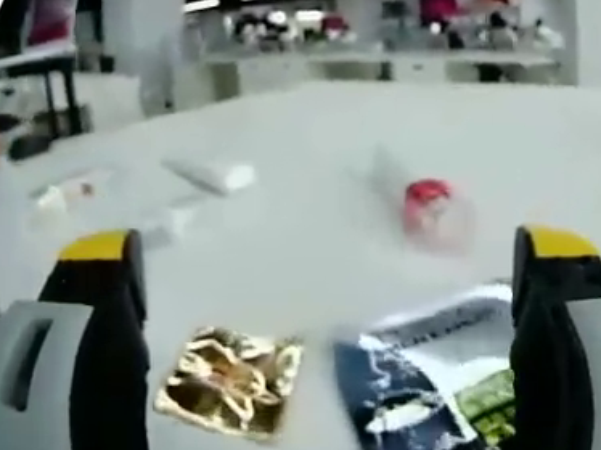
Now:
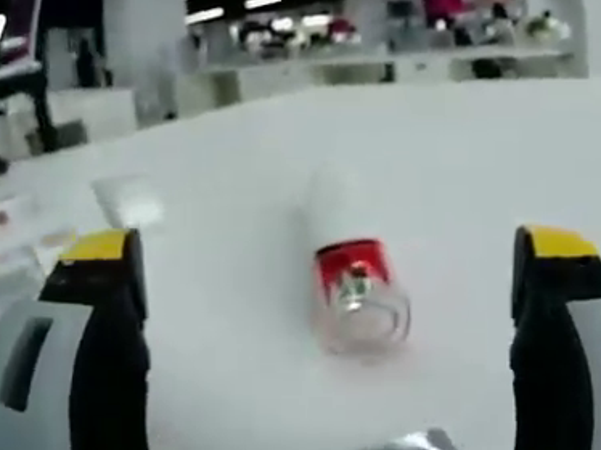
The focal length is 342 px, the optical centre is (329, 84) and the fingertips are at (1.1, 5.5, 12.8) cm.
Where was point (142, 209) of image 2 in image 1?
[236, 177]
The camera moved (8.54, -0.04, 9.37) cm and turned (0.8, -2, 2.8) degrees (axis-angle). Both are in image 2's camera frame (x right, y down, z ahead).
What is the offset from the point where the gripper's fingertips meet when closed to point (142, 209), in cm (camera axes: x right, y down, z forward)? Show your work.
Same point in image 1: (236, 177)
Lens distortion: too large to triangulate
Estimated depth ≈ 25.3 cm
Right of the camera ≈ -16.4 cm
Down from the camera ≈ 10.9 cm
Offset = (right, down, depth) − fingertips = (-16.4, 10.9, 25.3) − (1.1, 5.5, 12.8) = (-17.5, 5.4, 12.5) cm
Would closing now pinch that exact spot? no
